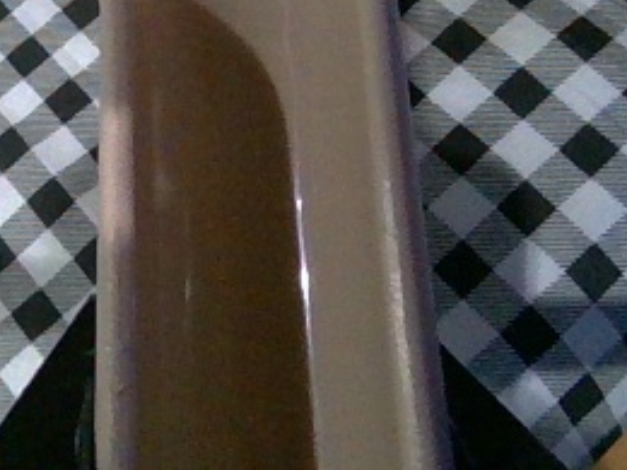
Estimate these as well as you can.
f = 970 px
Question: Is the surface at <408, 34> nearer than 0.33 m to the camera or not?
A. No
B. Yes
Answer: B. Yes

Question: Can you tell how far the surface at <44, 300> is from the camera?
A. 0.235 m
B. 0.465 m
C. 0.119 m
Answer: A. 0.235 m

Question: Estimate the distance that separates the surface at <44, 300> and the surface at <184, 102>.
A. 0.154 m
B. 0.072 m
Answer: A. 0.154 m

